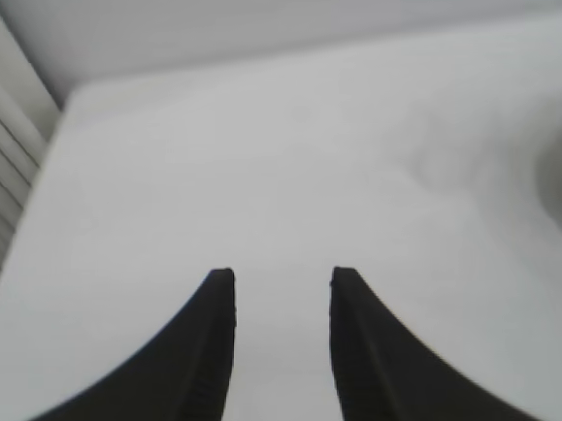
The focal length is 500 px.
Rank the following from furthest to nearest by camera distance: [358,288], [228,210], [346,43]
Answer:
[346,43]
[228,210]
[358,288]

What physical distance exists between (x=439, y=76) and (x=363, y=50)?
0.10m

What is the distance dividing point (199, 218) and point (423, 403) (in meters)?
0.40

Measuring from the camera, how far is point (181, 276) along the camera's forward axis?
0.42 m

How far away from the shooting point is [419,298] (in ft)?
1.26

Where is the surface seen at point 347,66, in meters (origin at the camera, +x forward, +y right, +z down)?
(0.571, 0.077, -0.166)

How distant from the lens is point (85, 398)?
70 mm

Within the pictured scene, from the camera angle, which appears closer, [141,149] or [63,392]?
[63,392]

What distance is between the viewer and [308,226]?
438 mm

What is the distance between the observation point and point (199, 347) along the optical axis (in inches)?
3.36

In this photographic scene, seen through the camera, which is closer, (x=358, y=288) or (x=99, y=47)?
(x=358, y=288)

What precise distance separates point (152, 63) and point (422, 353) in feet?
1.96

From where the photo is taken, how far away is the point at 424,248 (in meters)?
0.41

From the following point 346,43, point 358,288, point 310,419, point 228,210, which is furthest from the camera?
point 346,43

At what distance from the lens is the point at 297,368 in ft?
1.19

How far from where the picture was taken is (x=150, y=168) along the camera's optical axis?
50.3 centimetres

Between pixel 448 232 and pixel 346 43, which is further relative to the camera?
pixel 346 43

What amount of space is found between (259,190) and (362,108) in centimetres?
14.8

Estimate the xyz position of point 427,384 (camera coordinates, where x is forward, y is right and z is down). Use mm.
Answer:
(75, 22, 26)

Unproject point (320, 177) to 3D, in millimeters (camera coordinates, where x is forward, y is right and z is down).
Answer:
(471, 37, -32)

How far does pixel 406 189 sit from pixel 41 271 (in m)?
0.33

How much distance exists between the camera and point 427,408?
68 millimetres

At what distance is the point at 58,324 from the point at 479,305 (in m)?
0.33
